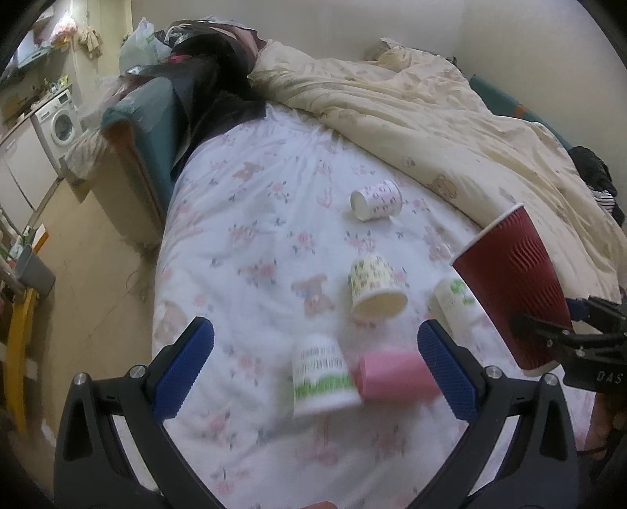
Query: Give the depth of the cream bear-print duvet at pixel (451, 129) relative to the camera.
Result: 56.9 cm
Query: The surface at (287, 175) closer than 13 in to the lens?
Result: no
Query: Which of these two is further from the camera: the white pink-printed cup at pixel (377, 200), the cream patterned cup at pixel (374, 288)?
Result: the white pink-printed cup
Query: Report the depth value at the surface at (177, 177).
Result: 41.6 cm
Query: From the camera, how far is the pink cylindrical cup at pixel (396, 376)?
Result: 21.3 cm
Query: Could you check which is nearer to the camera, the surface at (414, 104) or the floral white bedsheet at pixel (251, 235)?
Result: the floral white bedsheet at pixel (251, 235)
